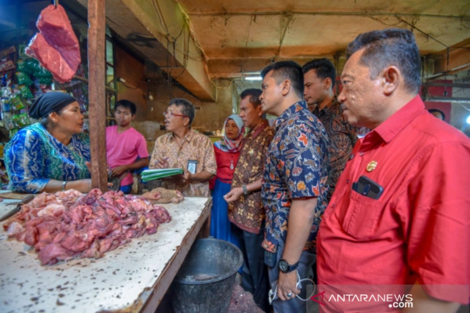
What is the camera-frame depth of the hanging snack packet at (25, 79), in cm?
327.3
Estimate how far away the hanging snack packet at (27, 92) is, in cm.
328.5
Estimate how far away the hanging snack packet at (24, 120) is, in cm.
332.4
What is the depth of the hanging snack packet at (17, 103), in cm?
328.1
